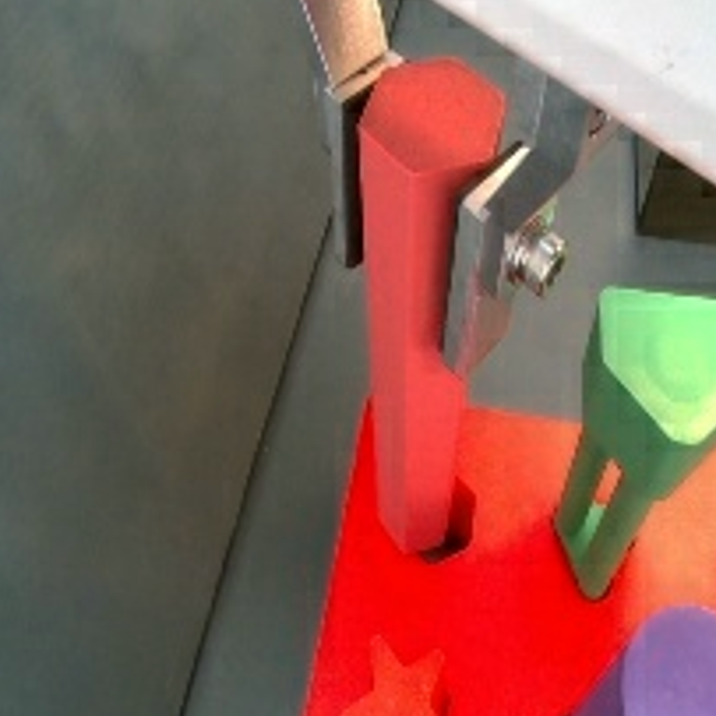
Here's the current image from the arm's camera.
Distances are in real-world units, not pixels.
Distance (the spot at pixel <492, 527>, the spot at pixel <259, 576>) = 0.127 m
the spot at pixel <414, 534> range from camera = 0.225 m
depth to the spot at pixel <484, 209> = 0.112 m
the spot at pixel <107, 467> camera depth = 0.262 m
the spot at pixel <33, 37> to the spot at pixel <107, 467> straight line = 0.165 m
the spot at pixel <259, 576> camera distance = 0.289 m
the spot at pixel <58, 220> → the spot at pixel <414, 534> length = 0.203 m
